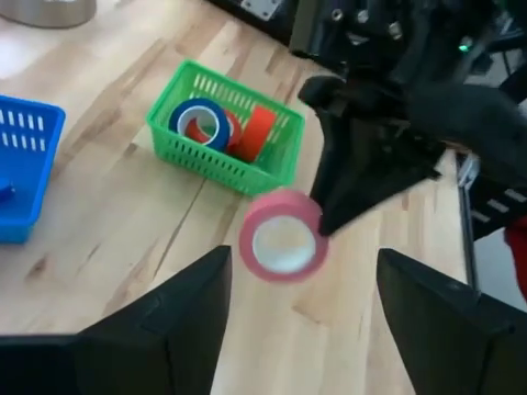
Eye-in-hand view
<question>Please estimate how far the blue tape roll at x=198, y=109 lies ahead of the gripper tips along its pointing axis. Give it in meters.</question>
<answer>~0.304 meters</answer>
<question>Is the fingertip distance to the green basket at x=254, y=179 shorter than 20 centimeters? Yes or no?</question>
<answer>no</answer>
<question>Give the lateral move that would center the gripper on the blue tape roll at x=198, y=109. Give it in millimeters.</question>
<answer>94 millimeters left</answer>
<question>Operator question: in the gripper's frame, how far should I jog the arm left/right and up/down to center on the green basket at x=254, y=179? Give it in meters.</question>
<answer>0.032 meters left and 0.055 meters down</answer>
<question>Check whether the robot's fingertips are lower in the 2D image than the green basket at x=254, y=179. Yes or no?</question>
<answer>yes</answer>
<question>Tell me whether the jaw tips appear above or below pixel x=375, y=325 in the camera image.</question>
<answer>above</answer>
